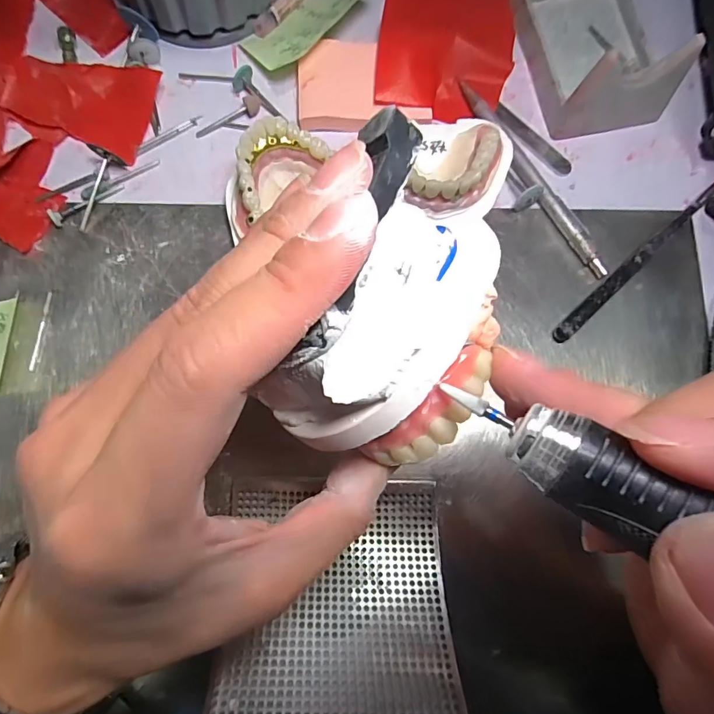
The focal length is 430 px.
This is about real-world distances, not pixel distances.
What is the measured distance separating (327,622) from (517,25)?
1.141 feet

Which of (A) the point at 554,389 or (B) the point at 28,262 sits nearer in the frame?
(A) the point at 554,389

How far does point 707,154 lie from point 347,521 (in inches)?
11.65

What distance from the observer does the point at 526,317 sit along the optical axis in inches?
9.50

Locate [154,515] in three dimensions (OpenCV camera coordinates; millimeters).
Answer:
(-40, 31, 80)

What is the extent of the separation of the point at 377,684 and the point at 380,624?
0.022 m

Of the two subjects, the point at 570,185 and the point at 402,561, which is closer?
the point at 402,561

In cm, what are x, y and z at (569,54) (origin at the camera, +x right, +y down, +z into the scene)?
(12.2, -17.4, 27.1)

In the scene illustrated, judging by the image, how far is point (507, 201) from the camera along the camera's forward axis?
259 mm

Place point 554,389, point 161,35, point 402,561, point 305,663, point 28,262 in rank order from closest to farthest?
point 554,389
point 305,663
point 402,561
point 28,262
point 161,35

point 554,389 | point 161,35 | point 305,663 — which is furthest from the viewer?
point 161,35

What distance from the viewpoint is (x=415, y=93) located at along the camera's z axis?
256mm

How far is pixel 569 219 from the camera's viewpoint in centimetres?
25.0

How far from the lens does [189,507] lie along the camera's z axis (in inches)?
3.40

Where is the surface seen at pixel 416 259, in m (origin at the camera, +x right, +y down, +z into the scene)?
(0.014, -0.023, 0.107)

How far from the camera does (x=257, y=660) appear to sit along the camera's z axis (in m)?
0.166

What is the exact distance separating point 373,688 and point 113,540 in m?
0.136

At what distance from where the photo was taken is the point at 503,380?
113 millimetres

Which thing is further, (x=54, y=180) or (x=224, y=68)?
(x=224, y=68)

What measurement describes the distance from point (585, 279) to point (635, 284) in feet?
0.086

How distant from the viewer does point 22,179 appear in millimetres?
238

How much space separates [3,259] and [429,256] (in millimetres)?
246

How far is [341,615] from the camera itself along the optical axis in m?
0.182
